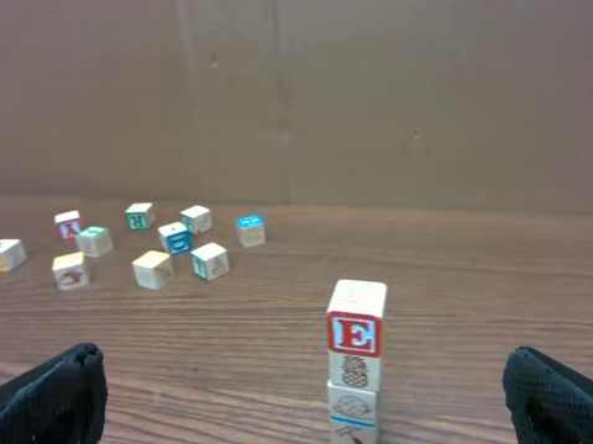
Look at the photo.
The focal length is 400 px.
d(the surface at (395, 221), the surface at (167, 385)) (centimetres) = 37.4
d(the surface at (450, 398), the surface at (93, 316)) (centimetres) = 35.1
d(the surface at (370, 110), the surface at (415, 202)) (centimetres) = 15.8
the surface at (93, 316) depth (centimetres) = 42.3
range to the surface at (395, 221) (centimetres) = 57.5
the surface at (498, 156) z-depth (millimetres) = 551
